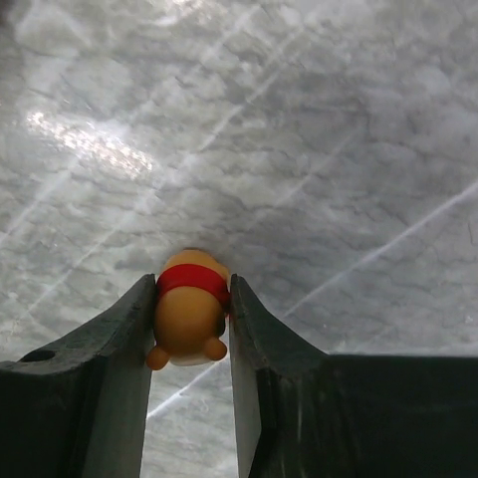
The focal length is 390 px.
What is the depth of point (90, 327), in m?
0.094
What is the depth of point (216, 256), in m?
0.156
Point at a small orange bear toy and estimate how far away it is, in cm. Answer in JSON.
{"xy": [193, 303], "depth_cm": 12.5}
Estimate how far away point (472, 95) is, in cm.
12.3
